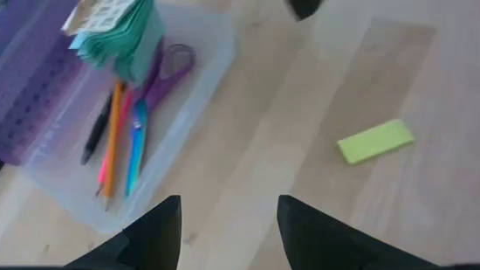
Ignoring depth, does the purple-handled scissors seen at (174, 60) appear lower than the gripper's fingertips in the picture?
No.

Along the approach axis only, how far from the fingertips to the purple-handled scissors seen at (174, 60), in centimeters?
20.1 cm.

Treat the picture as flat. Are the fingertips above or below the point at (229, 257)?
Above.

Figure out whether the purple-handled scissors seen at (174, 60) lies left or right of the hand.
Left.

